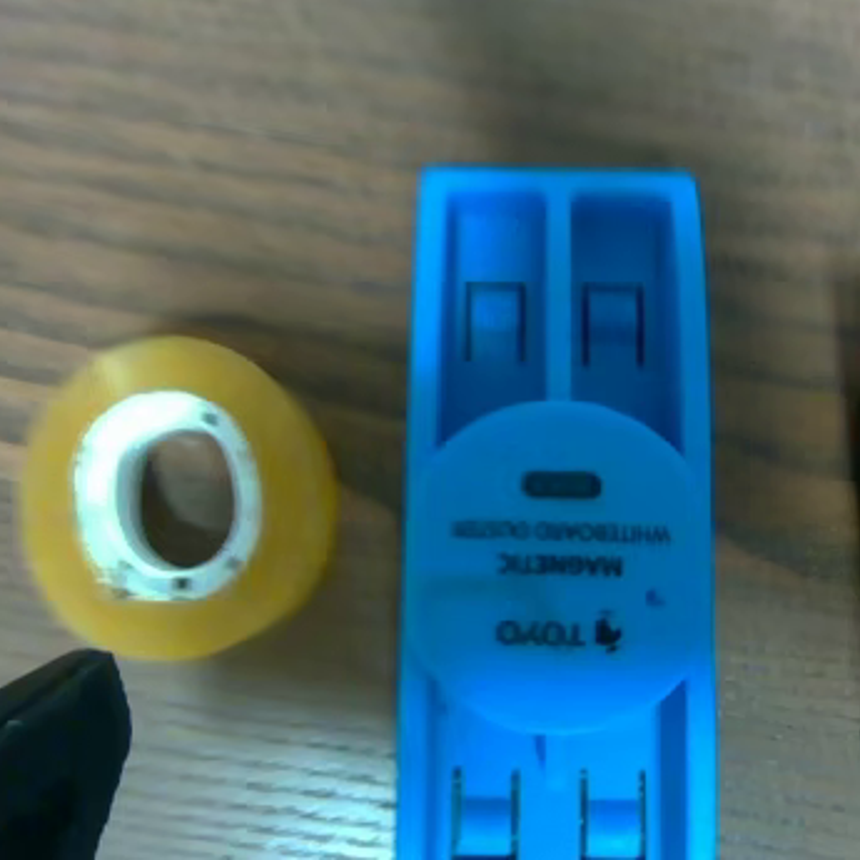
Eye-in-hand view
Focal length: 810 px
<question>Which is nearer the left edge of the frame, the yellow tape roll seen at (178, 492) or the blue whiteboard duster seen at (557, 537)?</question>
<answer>The yellow tape roll.</answer>
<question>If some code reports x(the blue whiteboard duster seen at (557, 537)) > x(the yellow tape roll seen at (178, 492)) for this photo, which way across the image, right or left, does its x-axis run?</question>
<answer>Right.</answer>
